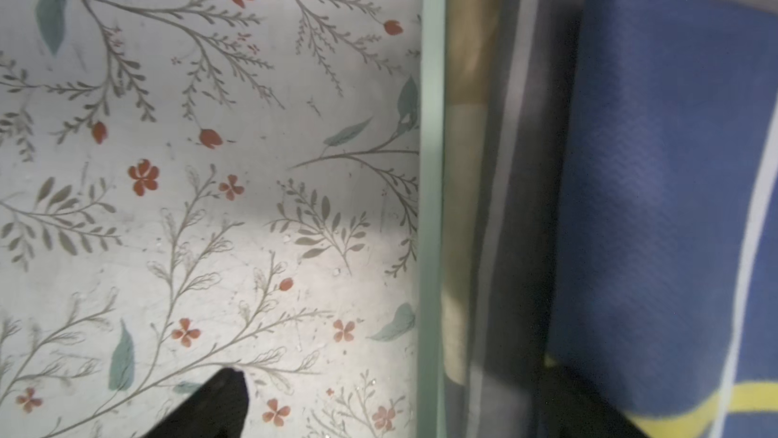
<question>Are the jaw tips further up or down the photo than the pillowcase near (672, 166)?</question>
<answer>down</answer>
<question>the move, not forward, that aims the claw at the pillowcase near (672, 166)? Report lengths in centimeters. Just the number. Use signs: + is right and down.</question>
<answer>(6.7, -6.1)</answer>
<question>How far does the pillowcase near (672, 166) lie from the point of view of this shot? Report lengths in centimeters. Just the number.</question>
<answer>7.6</answer>
